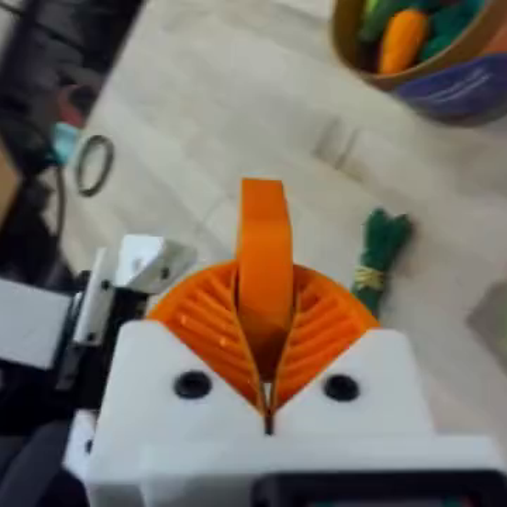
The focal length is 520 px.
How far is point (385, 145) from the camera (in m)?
0.468
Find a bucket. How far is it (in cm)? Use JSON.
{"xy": [462, 83], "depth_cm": 36.3}
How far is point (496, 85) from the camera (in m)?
0.377
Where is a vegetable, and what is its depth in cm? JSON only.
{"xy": [409, 26], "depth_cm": 37.2}
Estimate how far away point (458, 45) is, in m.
0.331
